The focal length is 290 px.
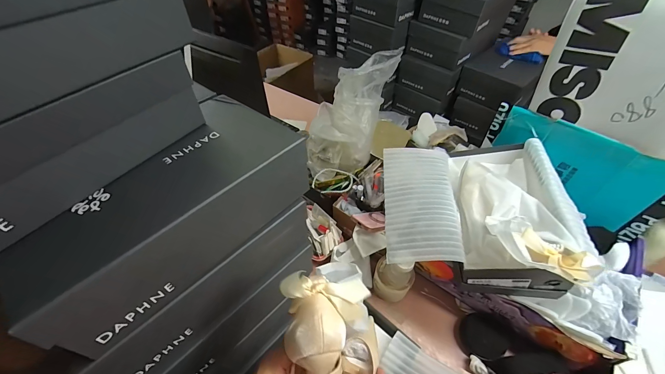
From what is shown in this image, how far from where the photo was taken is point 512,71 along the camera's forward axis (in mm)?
835

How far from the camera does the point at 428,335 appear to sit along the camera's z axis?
648mm

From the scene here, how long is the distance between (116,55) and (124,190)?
134 millimetres

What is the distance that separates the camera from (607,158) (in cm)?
55.9

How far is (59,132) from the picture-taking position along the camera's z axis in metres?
0.252

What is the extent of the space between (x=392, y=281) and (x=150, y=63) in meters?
0.578

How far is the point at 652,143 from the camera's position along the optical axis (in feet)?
1.665

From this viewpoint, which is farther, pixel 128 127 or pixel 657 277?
pixel 657 277

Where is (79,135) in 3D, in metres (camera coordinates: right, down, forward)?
(-0.236, -0.048, 0.266)

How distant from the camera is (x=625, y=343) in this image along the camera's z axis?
1.578 ft

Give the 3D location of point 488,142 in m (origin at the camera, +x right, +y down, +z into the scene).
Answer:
(0.393, -0.112, 0.720)

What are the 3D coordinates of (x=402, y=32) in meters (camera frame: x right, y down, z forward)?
(0.221, -0.489, 0.903)

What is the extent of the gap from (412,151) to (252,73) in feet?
1.833

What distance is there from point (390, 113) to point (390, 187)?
1.444 ft

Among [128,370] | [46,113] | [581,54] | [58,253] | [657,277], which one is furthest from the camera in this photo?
[657,277]

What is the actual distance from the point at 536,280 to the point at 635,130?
32.8cm

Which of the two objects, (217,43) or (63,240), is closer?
(63,240)

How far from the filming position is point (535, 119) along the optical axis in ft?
2.025

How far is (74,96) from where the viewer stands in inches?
9.90

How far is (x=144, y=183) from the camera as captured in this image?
31.7 centimetres

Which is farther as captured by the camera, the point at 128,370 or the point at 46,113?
the point at 128,370

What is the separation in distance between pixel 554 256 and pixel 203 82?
0.894 m

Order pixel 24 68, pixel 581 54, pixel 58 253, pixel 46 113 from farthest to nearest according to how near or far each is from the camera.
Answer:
1. pixel 581 54
2. pixel 58 253
3. pixel 46 113
4. pixel 24 68
